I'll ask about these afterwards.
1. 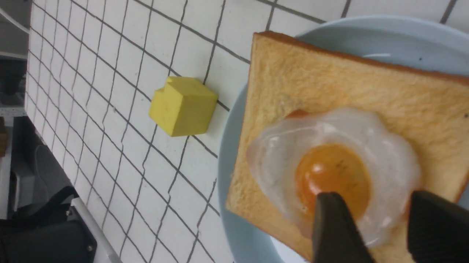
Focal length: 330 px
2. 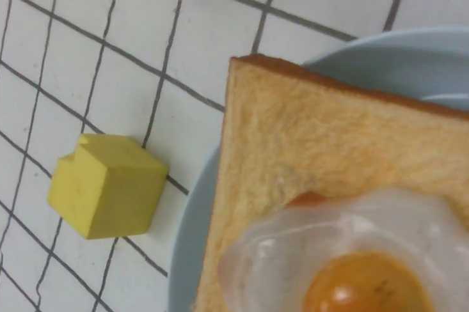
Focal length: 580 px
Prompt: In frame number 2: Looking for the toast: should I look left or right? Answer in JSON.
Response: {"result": "right"}

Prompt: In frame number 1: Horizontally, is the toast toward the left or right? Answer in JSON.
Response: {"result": "right"}

